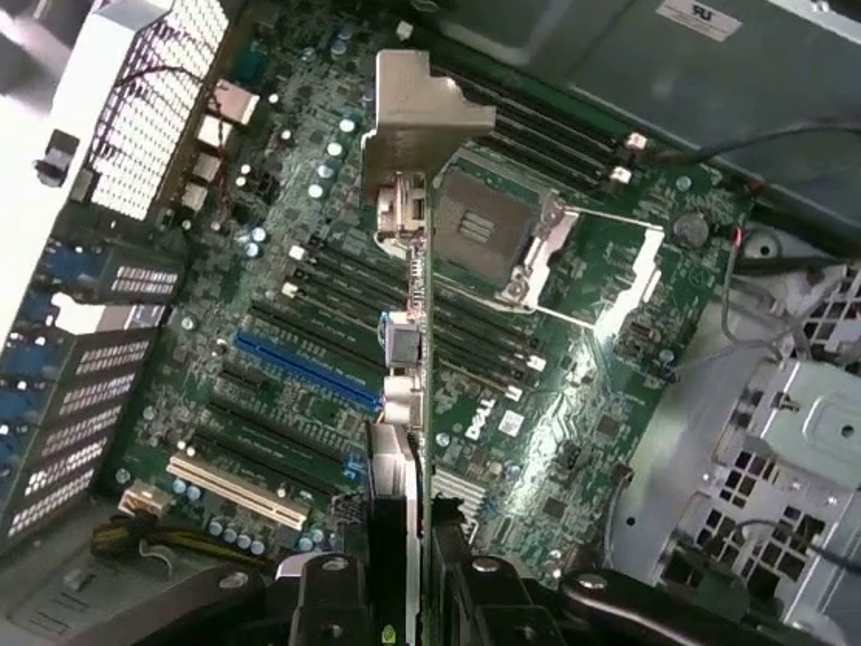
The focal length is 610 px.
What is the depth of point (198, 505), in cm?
36.3
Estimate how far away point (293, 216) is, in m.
0.35
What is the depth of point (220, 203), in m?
0.35
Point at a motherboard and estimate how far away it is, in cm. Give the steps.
Pixel: (579, 254)
Endpoints: (166, 222), (649, 418)
Size in the image = sqrt((649 - 166)**2 + (418 - 222)**2) = 521 px
Actual size ~ 30.2 cm
Distance from the camera = focal length * actual size / size in the image = 610 * 30.2 / 521 = 35.4 cm
